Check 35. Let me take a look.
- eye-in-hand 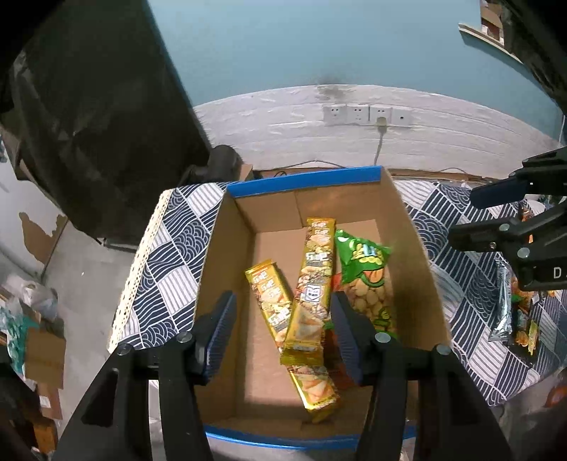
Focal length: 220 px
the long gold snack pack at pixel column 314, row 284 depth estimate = 254 mm
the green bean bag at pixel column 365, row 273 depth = 212 mm
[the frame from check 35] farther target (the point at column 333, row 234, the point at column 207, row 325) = the point at column 333, row 234
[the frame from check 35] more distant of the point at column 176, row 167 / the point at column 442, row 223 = the point at column 176, row 167
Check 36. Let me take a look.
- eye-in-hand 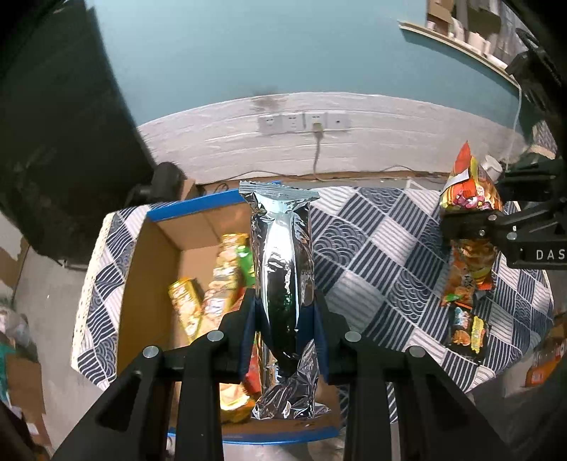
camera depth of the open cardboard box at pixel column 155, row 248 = 313 mm
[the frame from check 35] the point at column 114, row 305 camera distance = 805 mm
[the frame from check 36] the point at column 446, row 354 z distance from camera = 229 mm
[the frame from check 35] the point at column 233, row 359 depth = 251 mm
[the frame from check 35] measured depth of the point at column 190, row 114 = 713 mm
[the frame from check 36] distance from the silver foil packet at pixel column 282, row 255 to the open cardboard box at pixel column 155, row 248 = 293 mm
